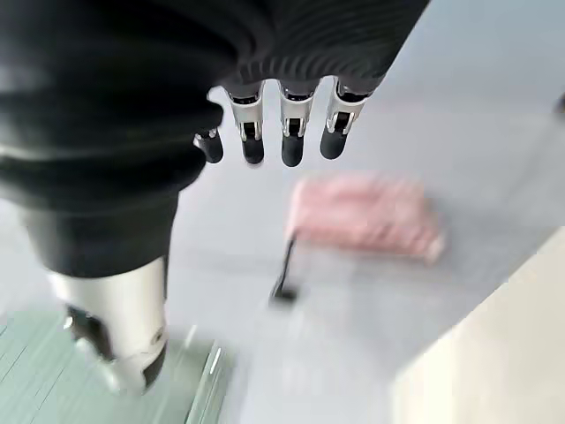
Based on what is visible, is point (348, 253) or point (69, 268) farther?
point (348, 253)

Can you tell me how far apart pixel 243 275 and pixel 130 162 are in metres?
0.663

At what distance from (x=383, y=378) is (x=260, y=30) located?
0.601 metres

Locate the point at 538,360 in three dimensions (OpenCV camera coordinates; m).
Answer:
(0.170, 0.085, 0.174)

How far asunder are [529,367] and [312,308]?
1.514 ft

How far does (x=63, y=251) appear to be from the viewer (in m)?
0.065

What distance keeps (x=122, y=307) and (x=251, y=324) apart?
583mm

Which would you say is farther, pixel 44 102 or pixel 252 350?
pixel 252 350

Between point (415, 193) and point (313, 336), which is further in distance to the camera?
point (415, 193)

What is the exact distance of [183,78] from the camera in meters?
0.060

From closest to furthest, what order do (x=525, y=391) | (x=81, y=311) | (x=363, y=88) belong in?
(x=81, y=311), (x=363, y=88), (x=525, y=391)

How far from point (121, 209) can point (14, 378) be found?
76.1 centimetres

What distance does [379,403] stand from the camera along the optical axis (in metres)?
0.499

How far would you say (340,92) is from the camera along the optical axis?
0.122m

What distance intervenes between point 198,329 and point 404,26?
66.0 centimetres

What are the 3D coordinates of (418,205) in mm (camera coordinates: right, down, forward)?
(368, -49, 693)

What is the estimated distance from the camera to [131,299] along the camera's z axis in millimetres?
77

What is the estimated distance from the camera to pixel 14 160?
0.056 meters

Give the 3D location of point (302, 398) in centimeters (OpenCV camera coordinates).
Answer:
(6.2, 32.1, 52.0)

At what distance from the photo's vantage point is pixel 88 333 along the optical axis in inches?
3.13

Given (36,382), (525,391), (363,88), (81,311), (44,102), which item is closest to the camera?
(44,102)

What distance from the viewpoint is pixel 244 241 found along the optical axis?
77.6 cm

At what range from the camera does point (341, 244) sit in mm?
729
